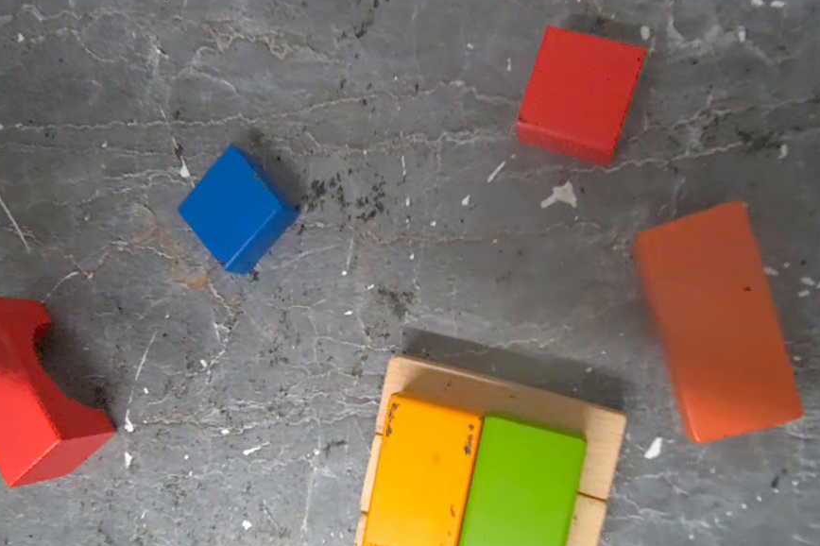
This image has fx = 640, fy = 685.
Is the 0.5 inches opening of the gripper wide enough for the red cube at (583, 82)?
no
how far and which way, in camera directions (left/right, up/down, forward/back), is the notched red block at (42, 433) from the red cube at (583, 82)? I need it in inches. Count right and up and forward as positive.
(-7.1, -4.0, +1.4)
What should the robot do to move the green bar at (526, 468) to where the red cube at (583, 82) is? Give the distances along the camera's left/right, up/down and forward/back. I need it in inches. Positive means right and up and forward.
(+0.7, +4.2, +0.3)
